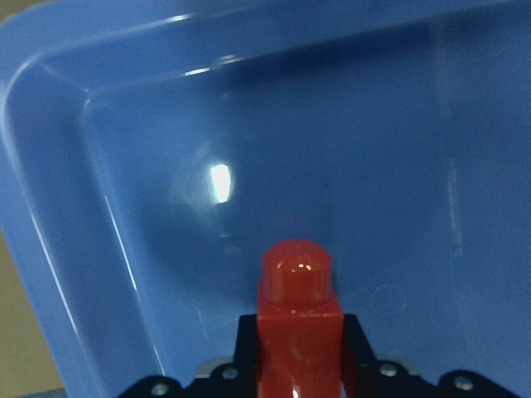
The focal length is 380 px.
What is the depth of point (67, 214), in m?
0.168
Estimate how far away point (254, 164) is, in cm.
17.6
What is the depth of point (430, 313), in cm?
19.4
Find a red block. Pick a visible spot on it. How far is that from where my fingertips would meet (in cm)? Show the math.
Where the fingertips would meet: pixel (297, 338), depth ≈ 16.0 cm
Red block: pixel (299, 318), depth ≈ 13.3 cm
Ahead = object depth − fingertip depth = 13.3 − 16.0 = -2.7 cm
Right of the fingertips ≈ -0.1 cm
Down from the fingertips ≈ -1.7 cm
Distance = √(ahead² + right² + down²) = √((-2.7)² + (-0.1)² + (-1.7)²) = 3.2 cm
